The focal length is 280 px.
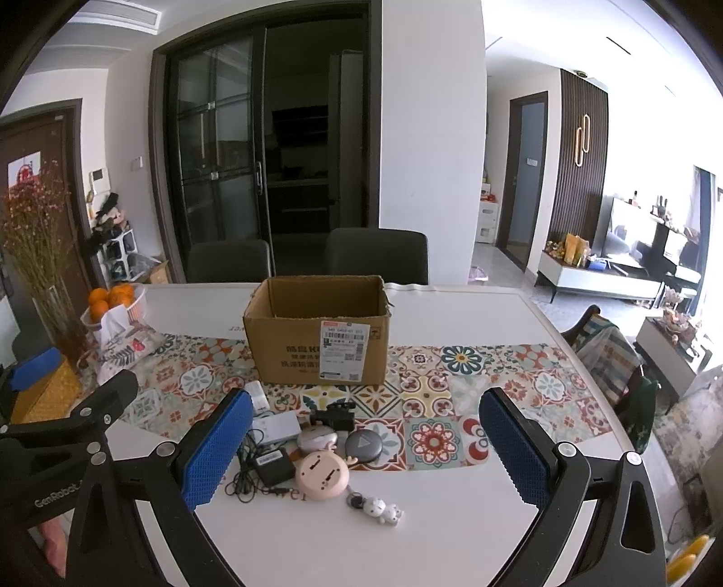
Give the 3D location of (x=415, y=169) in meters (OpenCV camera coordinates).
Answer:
(0.282, -0.791, 1.398)

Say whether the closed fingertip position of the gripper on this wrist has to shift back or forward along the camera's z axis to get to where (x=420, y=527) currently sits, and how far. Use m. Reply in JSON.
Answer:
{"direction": "forward", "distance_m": 0.147}

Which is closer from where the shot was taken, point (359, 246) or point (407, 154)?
point (359, 246)

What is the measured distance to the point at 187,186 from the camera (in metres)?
1.526

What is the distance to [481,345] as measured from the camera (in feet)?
1.962

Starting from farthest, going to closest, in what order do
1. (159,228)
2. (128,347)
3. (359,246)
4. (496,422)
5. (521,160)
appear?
(521,160)
(159,228)
(359,246)
(128,347)
(496,422)

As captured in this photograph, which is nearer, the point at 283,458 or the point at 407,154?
the point at 283,458

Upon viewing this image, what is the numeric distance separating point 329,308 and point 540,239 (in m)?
2.752

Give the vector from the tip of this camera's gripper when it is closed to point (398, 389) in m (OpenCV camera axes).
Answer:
(0.059, 0.106, 0.366)

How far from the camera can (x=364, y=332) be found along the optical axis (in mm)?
429

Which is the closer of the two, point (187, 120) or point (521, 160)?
point (187, 120)

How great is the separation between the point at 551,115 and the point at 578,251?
142.1 cm

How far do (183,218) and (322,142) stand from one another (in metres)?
1.940

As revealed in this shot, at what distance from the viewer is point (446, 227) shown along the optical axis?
157.9cm

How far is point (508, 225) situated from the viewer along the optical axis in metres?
3.388

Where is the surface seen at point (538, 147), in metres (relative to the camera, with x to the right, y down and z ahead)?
(2.166, -2.052, 2.544)

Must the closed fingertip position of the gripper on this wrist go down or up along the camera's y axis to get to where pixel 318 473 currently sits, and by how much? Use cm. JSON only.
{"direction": "down", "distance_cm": 17.6}

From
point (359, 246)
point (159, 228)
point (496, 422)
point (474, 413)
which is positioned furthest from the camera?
point (159, 228)

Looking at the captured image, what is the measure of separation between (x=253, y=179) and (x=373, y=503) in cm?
180.9

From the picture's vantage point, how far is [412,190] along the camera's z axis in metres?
1.464

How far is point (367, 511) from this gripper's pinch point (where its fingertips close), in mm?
265

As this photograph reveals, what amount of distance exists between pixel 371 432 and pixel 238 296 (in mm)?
602

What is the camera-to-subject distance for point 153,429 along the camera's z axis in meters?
0.370

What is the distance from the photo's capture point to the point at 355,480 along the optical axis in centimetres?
34.2

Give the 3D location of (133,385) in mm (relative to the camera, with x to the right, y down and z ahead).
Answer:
(-131, 42, 113)

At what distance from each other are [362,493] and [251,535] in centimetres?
16.7

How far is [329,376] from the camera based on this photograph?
18.96 inches
